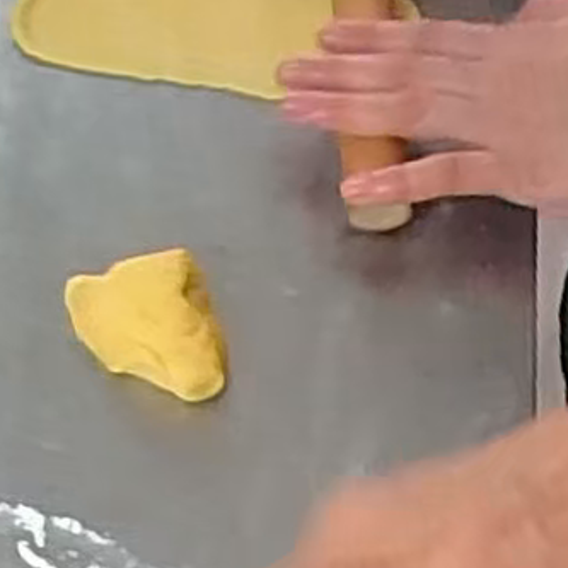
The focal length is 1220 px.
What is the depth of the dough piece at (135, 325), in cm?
48.0
